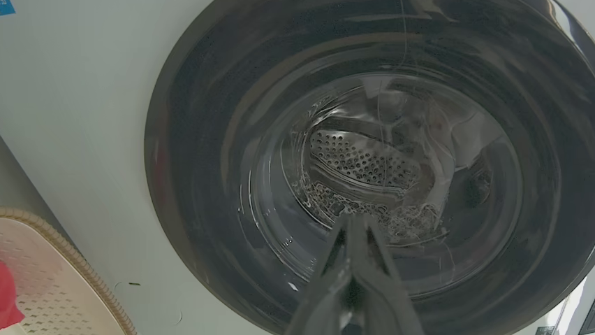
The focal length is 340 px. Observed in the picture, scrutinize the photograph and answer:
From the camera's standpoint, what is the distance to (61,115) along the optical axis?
442 mm

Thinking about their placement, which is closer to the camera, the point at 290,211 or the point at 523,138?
the point at 523,138

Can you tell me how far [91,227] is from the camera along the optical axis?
1.710ft

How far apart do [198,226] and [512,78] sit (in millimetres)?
367

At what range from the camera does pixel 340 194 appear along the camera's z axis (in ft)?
1.44

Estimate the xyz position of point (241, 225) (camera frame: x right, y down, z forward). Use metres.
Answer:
(-0.067, 0.072, 0.425)

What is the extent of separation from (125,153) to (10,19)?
17.1cm

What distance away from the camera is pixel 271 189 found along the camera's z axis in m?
0.42

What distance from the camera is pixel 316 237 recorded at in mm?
456

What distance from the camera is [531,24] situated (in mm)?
248

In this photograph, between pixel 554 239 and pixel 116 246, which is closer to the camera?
pixel 554 239

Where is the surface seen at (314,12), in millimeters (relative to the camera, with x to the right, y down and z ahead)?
(15, -126, 297)

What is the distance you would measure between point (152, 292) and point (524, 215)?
548 mm

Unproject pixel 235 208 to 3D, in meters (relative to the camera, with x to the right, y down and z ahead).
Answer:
(-0.072, 0.050, 0.418)

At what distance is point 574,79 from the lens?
25.3 centimetres

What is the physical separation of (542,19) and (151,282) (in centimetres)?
58.9

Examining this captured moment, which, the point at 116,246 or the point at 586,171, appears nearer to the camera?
the point at 586,171

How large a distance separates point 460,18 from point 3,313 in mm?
537

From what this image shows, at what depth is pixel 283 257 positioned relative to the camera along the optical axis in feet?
1.45

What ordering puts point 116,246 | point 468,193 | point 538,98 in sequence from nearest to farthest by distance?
1. point 538,98
2. point 468,193
3. point 116,246

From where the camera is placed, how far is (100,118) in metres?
0.43

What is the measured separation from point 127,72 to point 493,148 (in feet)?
1.25

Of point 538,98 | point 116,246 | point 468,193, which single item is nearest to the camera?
point 538,98
